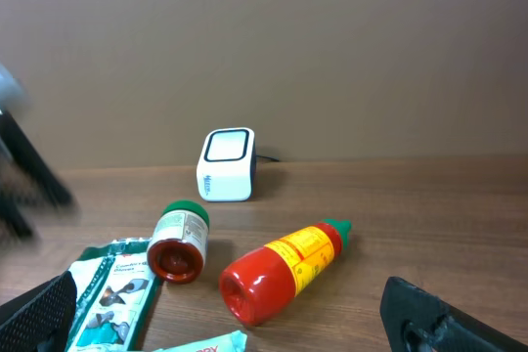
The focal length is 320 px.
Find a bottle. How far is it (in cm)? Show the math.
Location: (263, 280)
Opposite edges: (274, 241), (303, 287)
Size in pixels = √((303 - 274)² + (287 - 241)²) = 54 px
Actual size ≈ 5.0 cm
Depth = focal length · actual size / size in pixels = 320 · 5.0 / 54 = 29.6 cm
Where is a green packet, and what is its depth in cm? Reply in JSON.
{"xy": [117, 284], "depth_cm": 35.7}
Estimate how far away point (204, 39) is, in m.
0.562
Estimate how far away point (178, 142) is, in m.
0.676
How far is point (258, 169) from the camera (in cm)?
61.3
